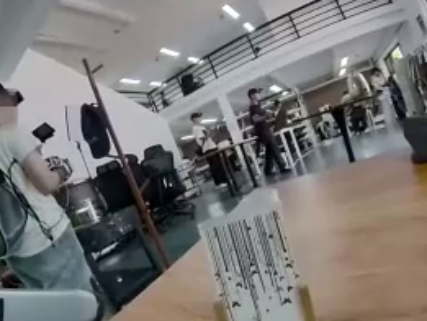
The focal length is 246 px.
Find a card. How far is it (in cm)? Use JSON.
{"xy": [254, 256], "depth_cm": 25.0}
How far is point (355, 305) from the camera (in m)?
0.244
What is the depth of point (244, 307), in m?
0.252
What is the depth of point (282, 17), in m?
5.020
